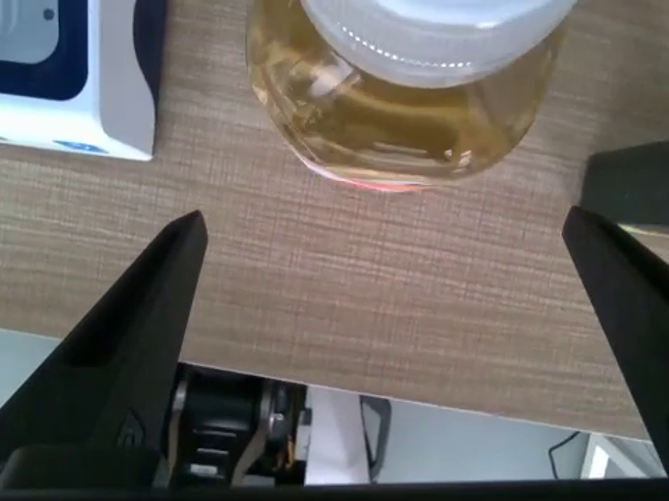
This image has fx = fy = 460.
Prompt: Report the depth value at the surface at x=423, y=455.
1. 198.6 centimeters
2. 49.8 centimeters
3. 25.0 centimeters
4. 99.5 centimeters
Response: 4

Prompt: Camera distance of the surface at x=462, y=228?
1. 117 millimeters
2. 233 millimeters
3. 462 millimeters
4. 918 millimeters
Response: 2

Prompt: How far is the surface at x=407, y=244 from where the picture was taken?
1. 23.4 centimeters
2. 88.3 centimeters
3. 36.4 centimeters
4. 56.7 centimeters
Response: 1

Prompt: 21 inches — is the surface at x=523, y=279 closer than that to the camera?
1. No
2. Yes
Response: 2

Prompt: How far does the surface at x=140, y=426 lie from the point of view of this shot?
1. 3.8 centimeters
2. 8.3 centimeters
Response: 2

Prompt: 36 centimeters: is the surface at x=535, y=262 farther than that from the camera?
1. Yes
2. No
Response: 2

